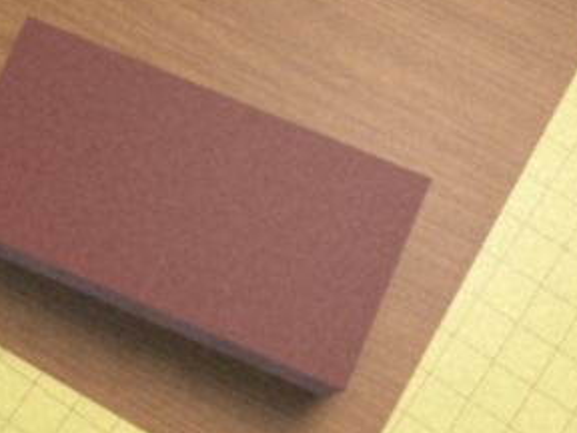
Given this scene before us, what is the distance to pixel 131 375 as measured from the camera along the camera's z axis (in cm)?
25.9

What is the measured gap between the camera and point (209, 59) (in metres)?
0.28

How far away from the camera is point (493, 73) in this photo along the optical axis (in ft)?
0.94

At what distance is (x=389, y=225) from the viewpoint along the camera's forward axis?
23.1 cm

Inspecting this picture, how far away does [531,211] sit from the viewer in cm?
27.7
